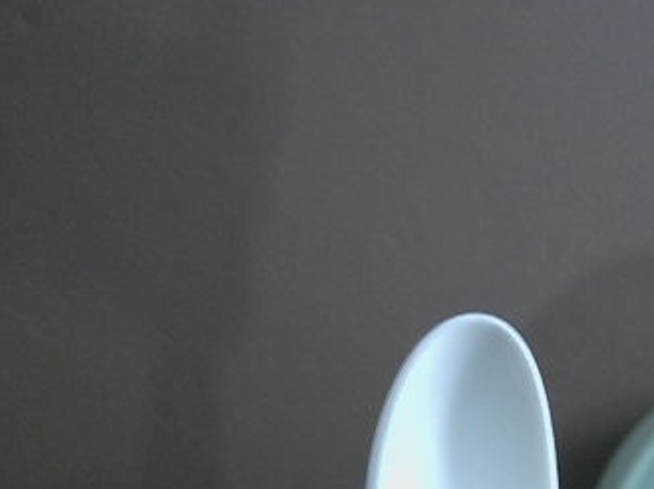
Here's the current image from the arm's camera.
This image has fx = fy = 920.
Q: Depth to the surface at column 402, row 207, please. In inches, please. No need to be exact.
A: 12
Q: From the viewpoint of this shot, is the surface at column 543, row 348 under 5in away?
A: no
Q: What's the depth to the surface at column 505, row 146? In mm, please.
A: 299
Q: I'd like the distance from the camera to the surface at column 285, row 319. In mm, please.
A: 294
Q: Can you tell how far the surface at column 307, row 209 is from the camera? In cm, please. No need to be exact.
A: 30
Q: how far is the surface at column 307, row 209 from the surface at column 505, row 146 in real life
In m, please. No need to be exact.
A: 0.07
